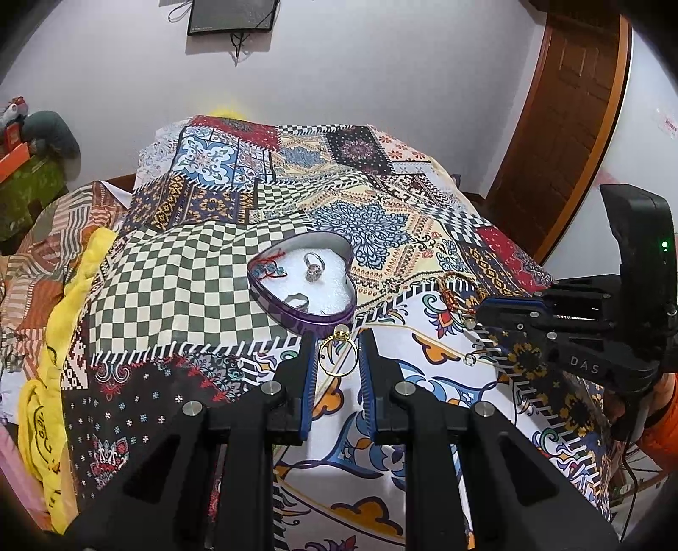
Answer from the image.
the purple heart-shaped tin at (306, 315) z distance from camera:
20 cm
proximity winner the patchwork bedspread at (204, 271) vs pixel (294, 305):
pixel (294, 305)
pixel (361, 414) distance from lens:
15 cm
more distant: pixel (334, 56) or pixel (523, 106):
pixel (523, 106)
